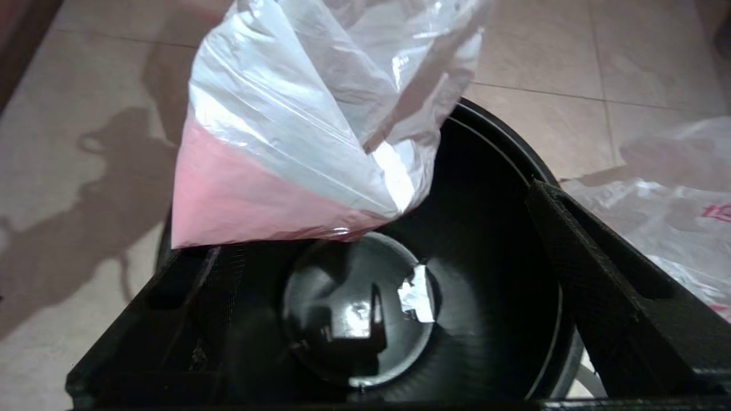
### If I'm looking through this camera, how far away is pixel (67, 186)? Answer in cm. A rough figure will do. Say it as you would aloud.
Fifty-one centimetres

### How far off is pixel (68, 105) from whoever took this picture? Answer in cm. A rough figure will do. Say it as you would aloud.
Fifty-five centimetres

### Pixel (105, 45) closer than 40 centimetres to the lens? Return a boolean.
False

### What's the spatial distance between the shiny scrap at (417, 294) and pixel (44, 338)? Answer in cm. A rough figure will do. Say it as you would aloud.
Forty-five centimetres

### How far away does the shiny scrap at (417, 294) sit from the point where this was shot? Answer in cm. A rough figure will do. Say it as you would aloud.
Forty-six centimetres

### Which one is farther, camera-wise: pixel (28, 306) or pixel (652, 236)?
Pixel (28, 306)

